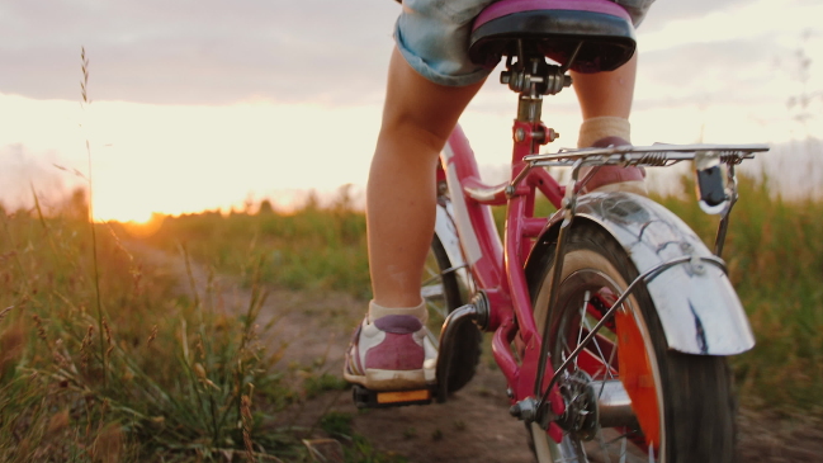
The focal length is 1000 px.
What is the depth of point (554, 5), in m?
0.99
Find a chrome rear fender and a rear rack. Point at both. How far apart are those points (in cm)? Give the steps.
Chrome rear fender: pixel (679, 286), depth ≈ 88.9 cm
Rear rack: pixel (646, 154), depth ≈ 85.6 cm
Gap across the image ≈ 12.3 cm
Depth gap = 88.9 - 85.6 = 3.3 cm
Total distance = √(gap across the image² + depth gap²) = √(12.3² + 3.3²) = 12.7 cm
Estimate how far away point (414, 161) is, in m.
1.25
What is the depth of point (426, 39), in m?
1.09
